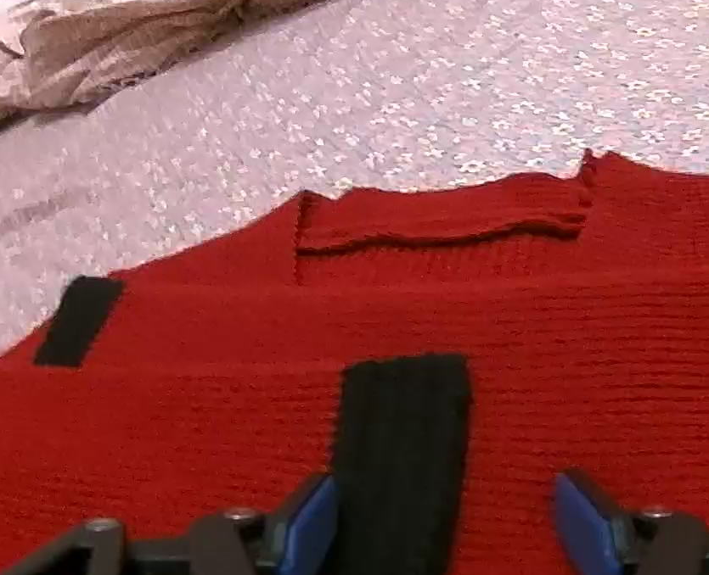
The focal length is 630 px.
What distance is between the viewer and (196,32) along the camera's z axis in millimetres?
625

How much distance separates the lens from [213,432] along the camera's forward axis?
200mm

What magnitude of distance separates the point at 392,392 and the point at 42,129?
2.302 ft

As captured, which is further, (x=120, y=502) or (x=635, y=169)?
(x=635, y=169)

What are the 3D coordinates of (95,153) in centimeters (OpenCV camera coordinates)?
(-23.8, -12.3, 53.6)

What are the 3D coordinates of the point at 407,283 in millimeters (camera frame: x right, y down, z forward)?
(20, -2, 240)

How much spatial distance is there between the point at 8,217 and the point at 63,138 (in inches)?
5.31

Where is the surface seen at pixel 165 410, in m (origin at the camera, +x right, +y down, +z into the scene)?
(-0.068, 0.042, 0.215)

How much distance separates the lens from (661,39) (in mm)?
314

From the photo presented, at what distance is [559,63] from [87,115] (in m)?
0.527

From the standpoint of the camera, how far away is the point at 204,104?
502mm

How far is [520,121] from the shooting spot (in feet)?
0.997

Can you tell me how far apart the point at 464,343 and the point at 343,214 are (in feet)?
0.371

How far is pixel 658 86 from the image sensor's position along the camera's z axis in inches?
11.15

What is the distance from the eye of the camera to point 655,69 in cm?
29.5

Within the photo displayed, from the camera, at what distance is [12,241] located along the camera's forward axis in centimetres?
47.7

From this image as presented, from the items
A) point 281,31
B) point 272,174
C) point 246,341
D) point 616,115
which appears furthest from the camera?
point 281,31

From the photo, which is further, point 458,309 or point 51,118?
point 51,118

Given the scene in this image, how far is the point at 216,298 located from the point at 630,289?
164 mm

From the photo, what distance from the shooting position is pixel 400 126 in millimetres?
342

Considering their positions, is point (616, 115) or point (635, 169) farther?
point (616, 115)

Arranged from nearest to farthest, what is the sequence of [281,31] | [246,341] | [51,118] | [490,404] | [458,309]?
[490,404]
[458,309]
[246,341]
[281,31]
[51,118]
